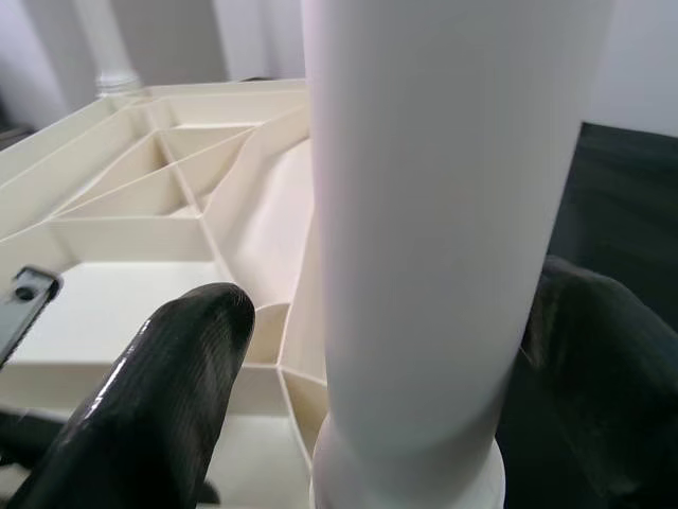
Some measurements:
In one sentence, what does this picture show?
It shows a robot or hand-held gripper with its dark fingers on either side of a white upright post, next to a cream plastic part with raised ribs.
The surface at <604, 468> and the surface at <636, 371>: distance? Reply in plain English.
roughly 1.6 cm
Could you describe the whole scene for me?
A smooth white cylinder stands upright between two dark gripper fingers, close to the camera. Behind it is a cream-colored plastic piece divided by raised ribs into compartments, with another white post at its far corner. A dark surface lies to the right, and the background is pale and blurry.
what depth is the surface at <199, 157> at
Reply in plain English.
Roughly 35.0 cm from the viewpoint.
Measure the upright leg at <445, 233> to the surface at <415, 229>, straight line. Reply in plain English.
Just about 0.4 cm.
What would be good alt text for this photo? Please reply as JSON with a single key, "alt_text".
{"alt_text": "Close-up of a white upright cylinder between two black gripper fingers, with a ribbed cream plastic piece behind it"}
